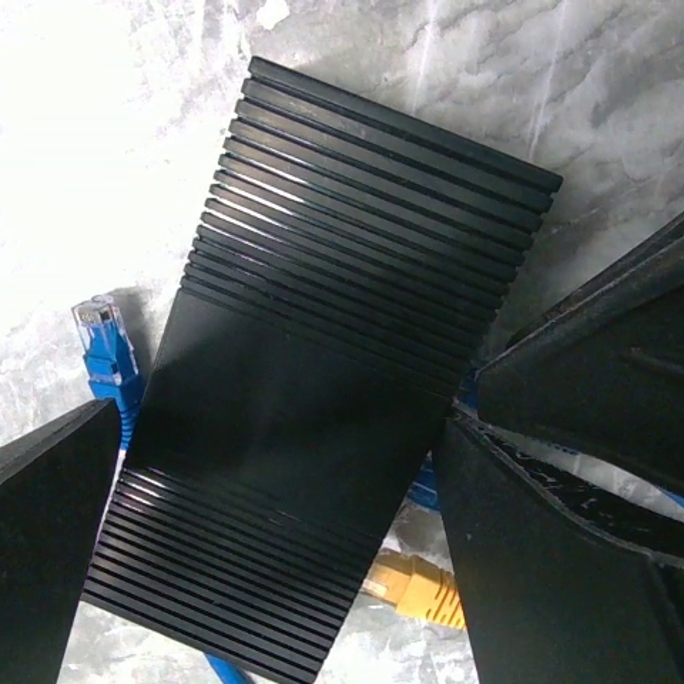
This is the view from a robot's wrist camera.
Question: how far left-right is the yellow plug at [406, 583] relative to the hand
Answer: About 3.4 cm right, I think.

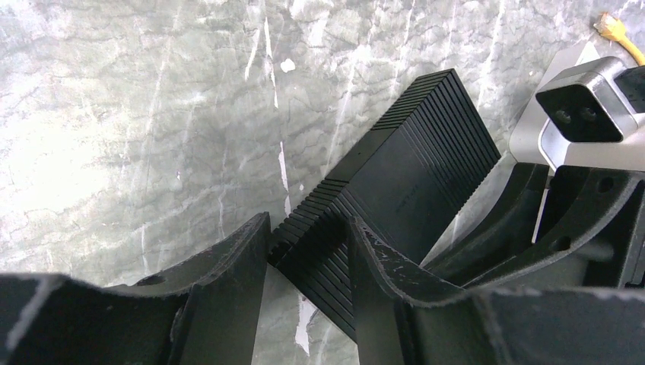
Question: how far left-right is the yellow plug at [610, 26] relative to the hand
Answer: About 25.5 cm right, I think.

